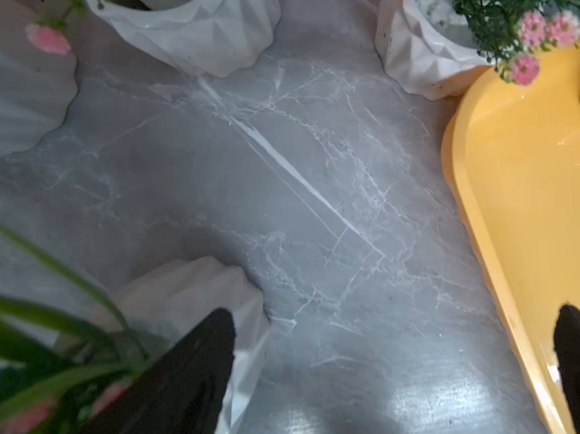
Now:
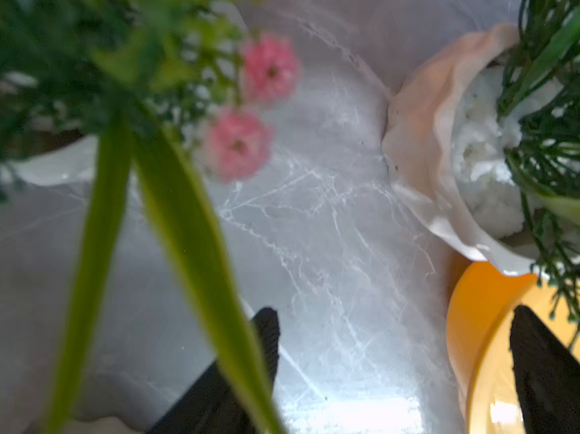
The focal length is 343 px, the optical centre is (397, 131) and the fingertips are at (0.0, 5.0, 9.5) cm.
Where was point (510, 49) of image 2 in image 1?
out of view
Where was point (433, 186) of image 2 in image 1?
[406, 16]
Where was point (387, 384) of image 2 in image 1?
[406, 220]
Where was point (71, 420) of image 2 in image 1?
[177, 259]
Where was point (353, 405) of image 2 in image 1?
[382, 238]
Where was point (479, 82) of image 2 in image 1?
out of view
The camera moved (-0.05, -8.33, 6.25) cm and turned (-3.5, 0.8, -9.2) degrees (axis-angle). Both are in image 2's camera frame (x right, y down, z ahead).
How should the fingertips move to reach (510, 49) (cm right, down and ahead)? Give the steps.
Match in image 1: out of view, so can't triangulate
Estimated depth ≈ 11.3 cm
Right of the camera ≈ 3.7 cm
Down from the camera ≈ -2.5 cm
Offset = (right, down, depth) − fingertips = (3.7, -2.5, 11.3) − (0.0, 5.0, 9.5) = (3.7, -7.5, 1.8) cm
Between the fingers? no
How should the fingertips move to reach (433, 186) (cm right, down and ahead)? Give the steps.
Match in image 1: (406, 16)
Lens distortion: small
With the camera's turn undone = (406, 16) rotated by (3.5, -0.8, 9.2) degrees = (422, -5)
Shift in y = -5 − 186 = -191 px
Pixels from centre = -5 − 131 = -136 px
Depth = (focal length × move down − pixels from centre × move ahead) / shift = (343 × (-8.33) − (-136) × 6.25) / (-191) = (-2857.19 − (-850)) / (-191) = -2007.19 / (-191) = 10.5 cm
Right of the camera = (x − centre x) × depth / focal length = (433 − 397) × 10.5 / 343 = 1.1 cm
Down from the camera = (y − centre y) × depth / focal length = (186 − 131) × 10.5 / 343 = 1.7 cm
Offset = (right, down, depth) − fingertips = (1.1, 1.7, 10.5) − (0.0, 5.0, 9.5) = (1.1, -3.3, 1.0) cm
Between the fingers? no
